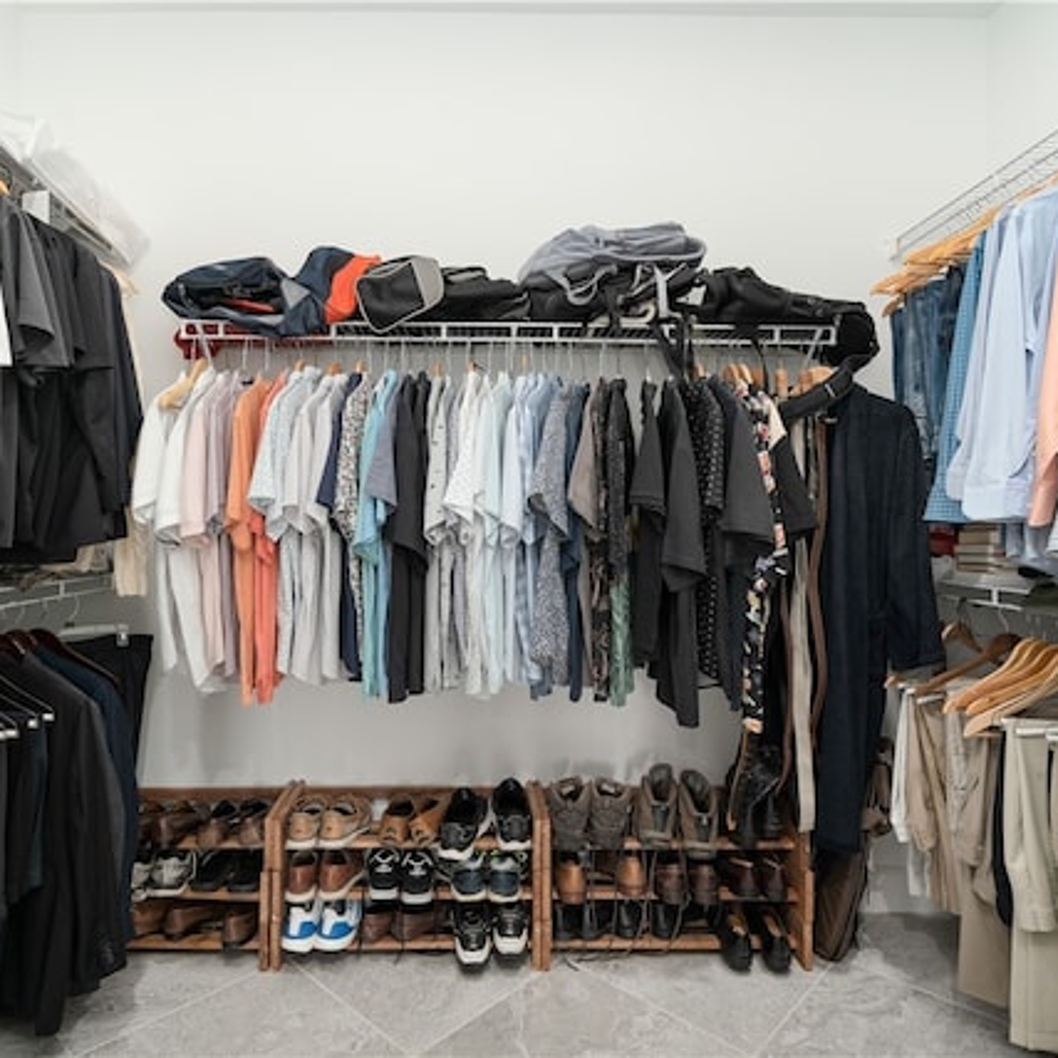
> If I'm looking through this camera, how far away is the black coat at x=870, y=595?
2.186 m
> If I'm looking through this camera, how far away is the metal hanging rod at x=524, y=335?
2.406 m
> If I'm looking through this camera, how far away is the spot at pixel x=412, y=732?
2.621 m
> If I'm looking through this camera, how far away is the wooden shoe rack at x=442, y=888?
2.322 m
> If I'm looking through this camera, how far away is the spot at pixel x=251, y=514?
2.106 m
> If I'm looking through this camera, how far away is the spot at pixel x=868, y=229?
2.644 m
